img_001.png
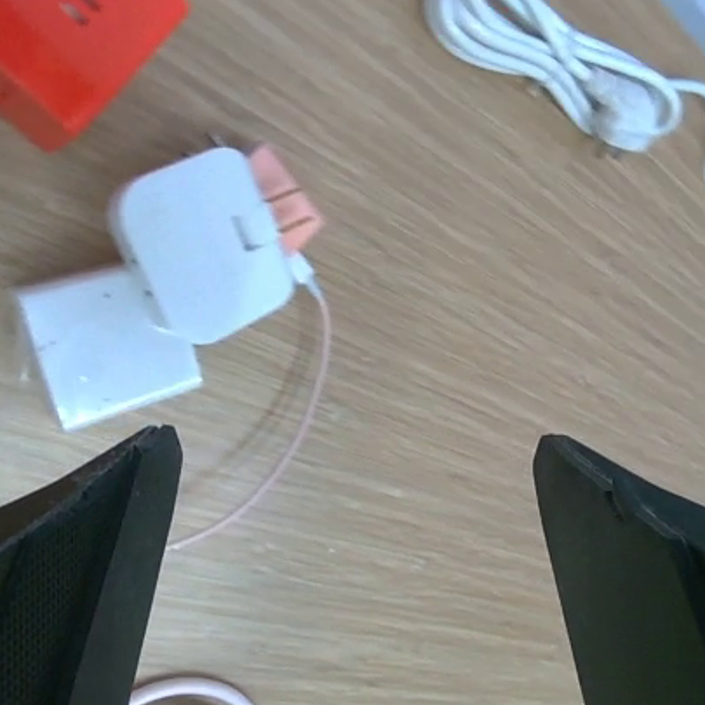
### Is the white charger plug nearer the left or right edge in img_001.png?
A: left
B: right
A: left

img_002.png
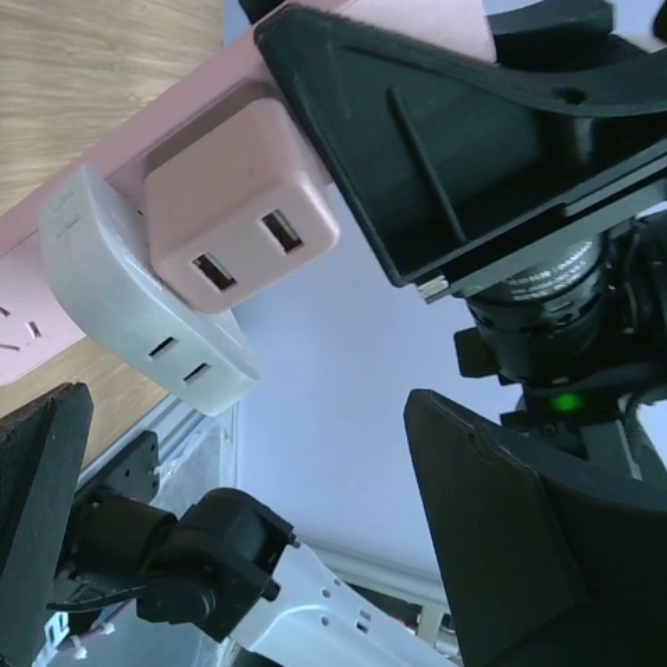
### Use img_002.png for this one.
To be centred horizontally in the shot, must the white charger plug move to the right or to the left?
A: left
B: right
B: right

